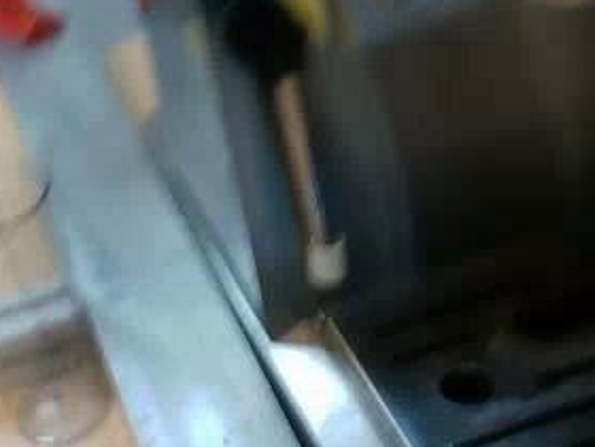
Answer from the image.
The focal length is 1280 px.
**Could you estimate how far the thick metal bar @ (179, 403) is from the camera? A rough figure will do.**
0.45m

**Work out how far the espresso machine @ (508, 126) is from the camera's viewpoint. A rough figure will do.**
0.46m

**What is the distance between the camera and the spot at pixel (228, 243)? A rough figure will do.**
0.49m

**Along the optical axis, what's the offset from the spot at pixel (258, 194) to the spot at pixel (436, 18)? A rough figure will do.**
-0.15m

